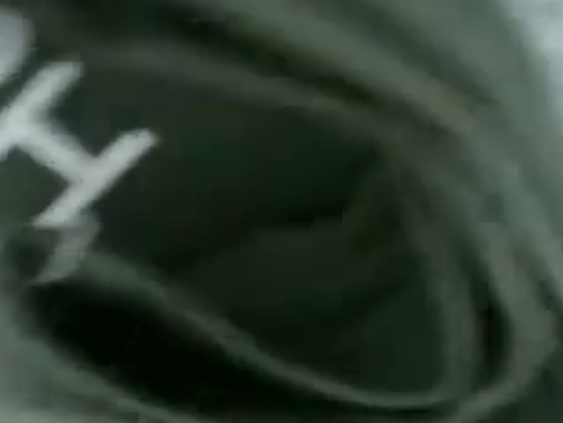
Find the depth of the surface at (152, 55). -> About 0.117 metres.
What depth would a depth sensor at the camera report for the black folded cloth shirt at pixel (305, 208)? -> Depth: 0.125 metres.
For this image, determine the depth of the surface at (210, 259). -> About 0.128 metres.
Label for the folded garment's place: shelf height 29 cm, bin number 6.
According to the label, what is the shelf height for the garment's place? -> 29 cm
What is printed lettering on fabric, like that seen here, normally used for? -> It is normally used to show a word, name or brand, or for decoration.
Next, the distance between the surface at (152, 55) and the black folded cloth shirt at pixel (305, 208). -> Best guess: 0.031 metres.
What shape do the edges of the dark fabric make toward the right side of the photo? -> They bend around in a rounded, U-like curve.
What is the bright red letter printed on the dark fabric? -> The letter is white, not red; it looks like an H.
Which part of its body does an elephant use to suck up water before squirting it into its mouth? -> An elephant uses its trunk to suck up water.
